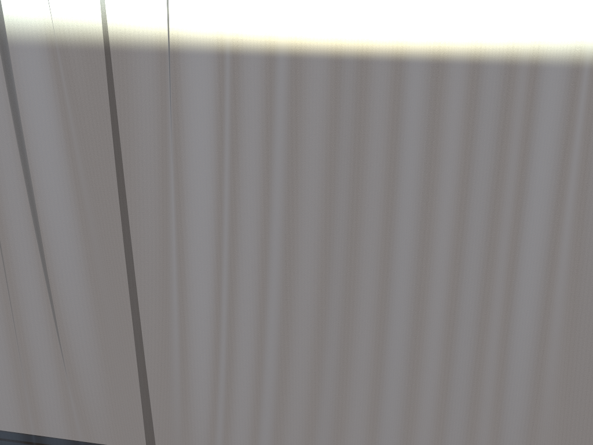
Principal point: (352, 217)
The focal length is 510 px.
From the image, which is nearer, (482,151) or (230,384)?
(482,151)

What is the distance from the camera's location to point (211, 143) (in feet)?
3.54

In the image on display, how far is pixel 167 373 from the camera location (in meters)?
1.26

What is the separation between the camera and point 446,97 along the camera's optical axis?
943 mm

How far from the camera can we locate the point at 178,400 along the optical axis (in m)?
1.24

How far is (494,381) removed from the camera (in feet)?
3.80

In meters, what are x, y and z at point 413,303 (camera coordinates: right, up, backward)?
(0.13, -0.18, -1.07)

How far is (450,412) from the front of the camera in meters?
1.19

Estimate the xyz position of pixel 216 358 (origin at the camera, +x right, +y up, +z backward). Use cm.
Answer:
(-33, -34, -124)

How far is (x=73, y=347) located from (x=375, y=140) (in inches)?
34.6

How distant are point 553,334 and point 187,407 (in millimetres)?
862

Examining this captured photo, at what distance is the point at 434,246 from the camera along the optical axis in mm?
1033

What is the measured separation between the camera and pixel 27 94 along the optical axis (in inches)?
41.5

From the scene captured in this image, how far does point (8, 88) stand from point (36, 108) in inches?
2.4

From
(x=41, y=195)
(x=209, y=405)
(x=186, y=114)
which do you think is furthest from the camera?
(x=209, y=405)

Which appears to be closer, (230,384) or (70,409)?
(230,384)

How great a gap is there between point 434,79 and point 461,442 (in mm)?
819

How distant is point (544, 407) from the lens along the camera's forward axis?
1.11 meters

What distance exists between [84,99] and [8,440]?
0.97 metres

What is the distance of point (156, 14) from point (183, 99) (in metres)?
0.20

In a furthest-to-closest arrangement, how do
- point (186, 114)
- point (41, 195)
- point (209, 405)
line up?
point (209, 405) → point (41, 195) → point (186, 114)

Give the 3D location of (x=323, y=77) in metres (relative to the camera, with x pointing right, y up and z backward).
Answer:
(-0.06, 0.28, -1.00)

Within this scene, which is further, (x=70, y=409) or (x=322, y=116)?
(x=70, y=409)
